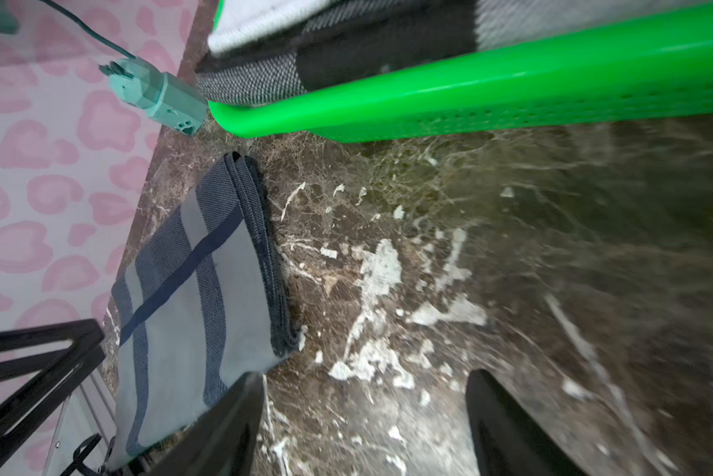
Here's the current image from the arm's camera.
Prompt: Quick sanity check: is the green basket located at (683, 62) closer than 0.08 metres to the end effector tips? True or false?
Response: false

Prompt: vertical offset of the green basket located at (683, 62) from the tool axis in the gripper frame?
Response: up 0.090 metres

